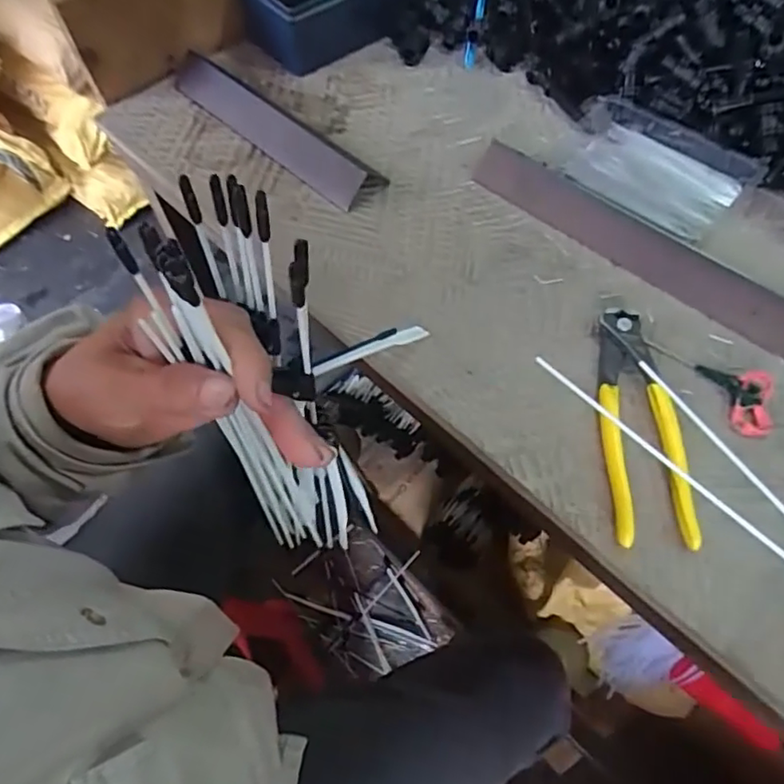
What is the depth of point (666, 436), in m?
0.373
